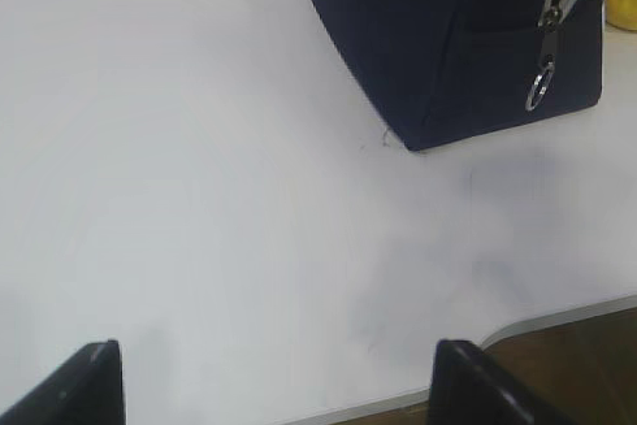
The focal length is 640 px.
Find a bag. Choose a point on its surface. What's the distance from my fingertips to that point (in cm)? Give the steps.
Where the fingertips would meet: pixel (276, 387), depth ≈ 12.0 cm
Bag: pixel (460, 46), depth ≈ 35.3 cm
Ahead = object depth - fingertip depth = 35.3 - 12.0 = 23.3 cm
Right of the fingertips ≈ 10.6 cm
Down from the fingertips ≈ -12.7 cm
Distance = √(ahead² + right² + down²) = √(23.3² + 10.6² + (-12.7)²) = 28.6 cm
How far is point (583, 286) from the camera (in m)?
0.36
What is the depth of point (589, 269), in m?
0.37
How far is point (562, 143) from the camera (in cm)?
42.8
